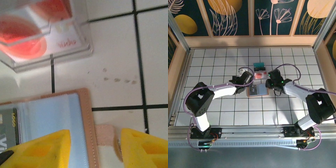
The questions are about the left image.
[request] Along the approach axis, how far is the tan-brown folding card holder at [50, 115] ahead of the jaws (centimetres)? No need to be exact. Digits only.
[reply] 6
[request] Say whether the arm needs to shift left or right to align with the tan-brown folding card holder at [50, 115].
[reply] left
